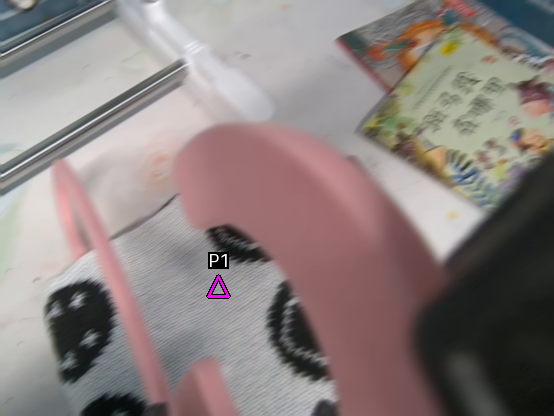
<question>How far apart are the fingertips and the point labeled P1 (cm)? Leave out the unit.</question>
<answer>10.9</answer>
